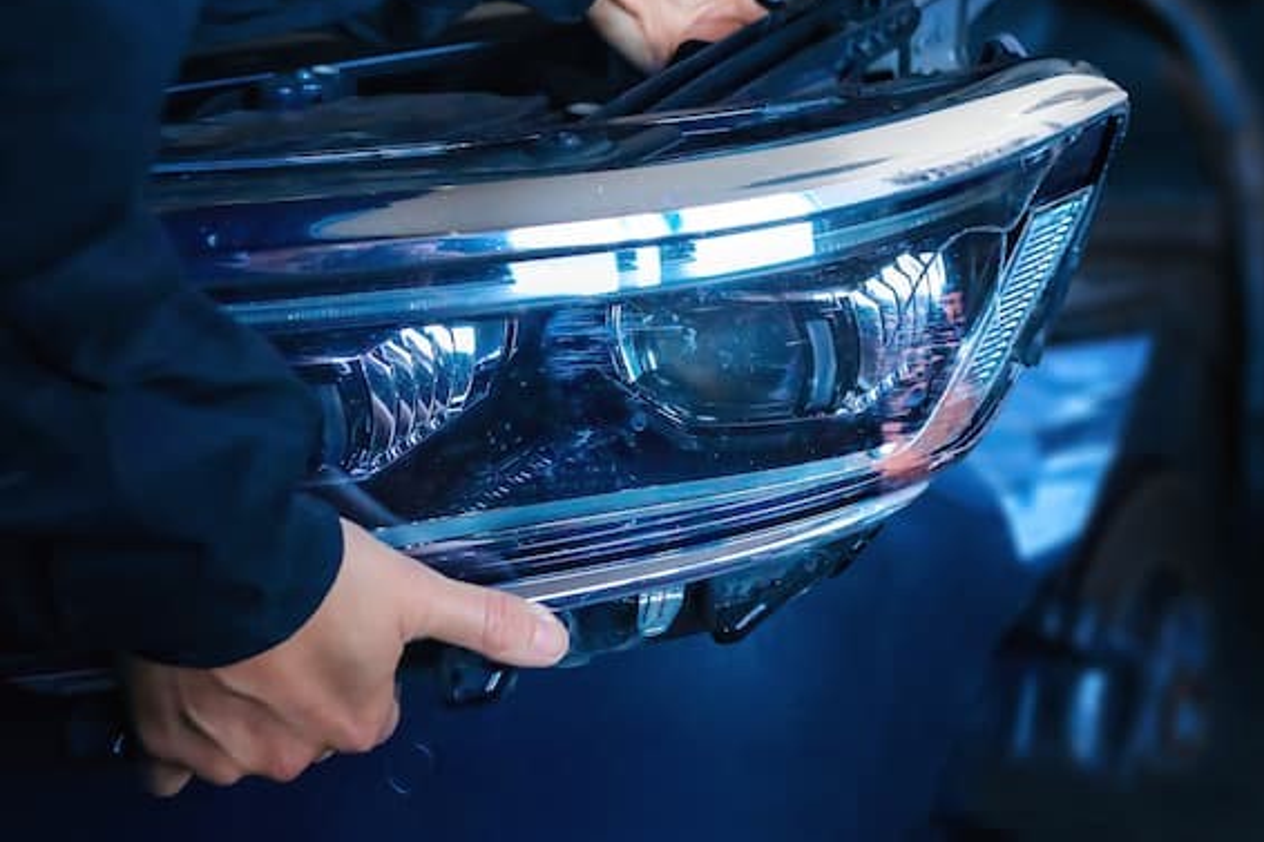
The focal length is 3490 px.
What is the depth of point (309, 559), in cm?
177.7
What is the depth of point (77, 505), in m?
1.72
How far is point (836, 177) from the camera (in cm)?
187.7
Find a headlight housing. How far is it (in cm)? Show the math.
Pixel: (666, 324)
Edges: (311, 378), (1075, 257)
Size in pixels = √((1075 − 311)² + (378 − 257)²) = 774 px
True size ≈ 42.0 cm
Depth = focal length × true size ÷ size in pixels = 3490 × 42.0 ÷ 774 = 189.4 cm
